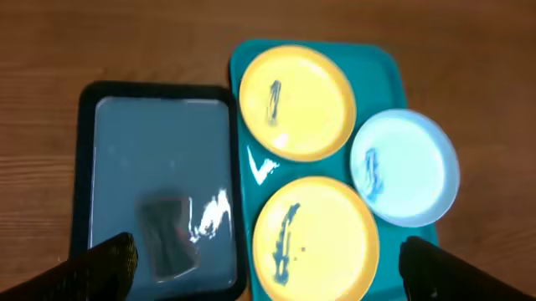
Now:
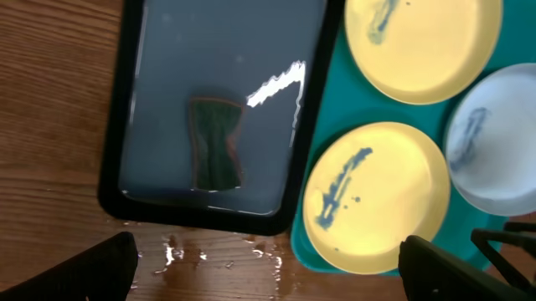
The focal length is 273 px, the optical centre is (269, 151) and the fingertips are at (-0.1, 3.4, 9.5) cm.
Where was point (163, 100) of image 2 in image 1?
[116, 212]
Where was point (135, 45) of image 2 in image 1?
[88, 176]
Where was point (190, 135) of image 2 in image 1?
[143, 234]
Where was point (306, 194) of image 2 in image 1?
[255, 257]
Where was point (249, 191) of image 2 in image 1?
[205, 268]
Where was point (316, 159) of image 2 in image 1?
[254, 224]
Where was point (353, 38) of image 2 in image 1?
[254, 127]
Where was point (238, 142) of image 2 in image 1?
[185, 227]
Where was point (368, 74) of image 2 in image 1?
[275, 149]
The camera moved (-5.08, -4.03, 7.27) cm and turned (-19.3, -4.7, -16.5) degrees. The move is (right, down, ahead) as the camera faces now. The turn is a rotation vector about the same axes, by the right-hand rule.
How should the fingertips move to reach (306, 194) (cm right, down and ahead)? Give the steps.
Match in image 1: (255, 257)
Lens distortion: small
Without the rotation = (255, 257) rotated by (19.3, 4.7, 16.5) degrees = (263, 157)
Shift in x = 263 - 306 = -43 px
Pixels from centre = 263 - 269 = -6 px
Depth = (focal length * move right - pixels from centre * move ahead) / shift = (273 * (-5.08) - (-6) * 7.27) / (-43) = (-1386.84 - (-43.62)) / (-43) = -1343.22 / (-43) = 31.2 cm
Right of the camera = (x - centre x) * depth / focal length = (306 - 269) * 31.2 / 273 = 4.2 cm
Down from the camera = (y - centre y) * depth / focal length = (194 - 151) * 31.2 / 273 = 4.9 cm
Offset = (right, down, depth) - fingertips = (4.2, 4.9, 31.2) - (-0.1, 3.4, 9.5) = (4.3, 1.5, 21.7) cm
Between the fingers? no
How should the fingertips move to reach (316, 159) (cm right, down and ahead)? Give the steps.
Match in image 1: (254, 224)
Lens distortion: small
Without the rotation = (254, 224) rotated by (19.3, 4.7, 16.5) degrees = (270, 128)
Shift in x = 270 - 316 = -46 px
Pixels from centre = 270 - 269 = 1 px
Depth = (focal length * move right - pixels from centre * move ahead) / shift = (273 * (-5.08) - 1 * 7.27) / (-46) = (-1386.84 - 7.27) / (-46) = -1394.11 / (-46) = 30.3 cm
Right of the camera = (x - centre x) * depth / focal length = (316 - 269) * 30.3 / 273 = 5.2 cm
Down from the camera = (y - centre y) * depth / focal length = (159 - 151) * 30.3 / 273 = 0.9 cm
Offset = (right, down, depth) - fingertips = (5.2, 0.9, 30.3) - (-0.1, 3.4, 9.5) = (5.3, -2.5, 20.8) cm
Between the fingers? no
